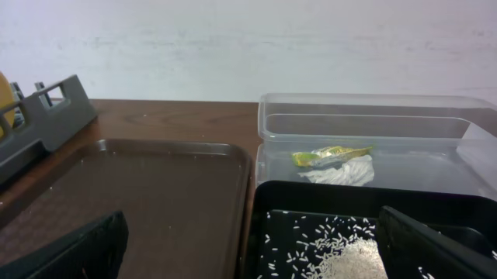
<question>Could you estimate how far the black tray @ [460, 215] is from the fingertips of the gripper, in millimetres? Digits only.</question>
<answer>317</answer>
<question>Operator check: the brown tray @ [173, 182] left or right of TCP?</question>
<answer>left</answer>
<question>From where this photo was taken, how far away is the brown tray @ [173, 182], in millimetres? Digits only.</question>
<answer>366</answer>
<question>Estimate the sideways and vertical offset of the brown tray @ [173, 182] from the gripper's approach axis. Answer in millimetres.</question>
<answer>left 107, down 139</answer>
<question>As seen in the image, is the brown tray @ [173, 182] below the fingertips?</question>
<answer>no</answer>
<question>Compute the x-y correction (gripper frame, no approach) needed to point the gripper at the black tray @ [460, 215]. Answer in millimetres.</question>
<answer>right 245, down 129</answer>
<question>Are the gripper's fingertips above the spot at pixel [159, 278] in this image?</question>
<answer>yes</answer>
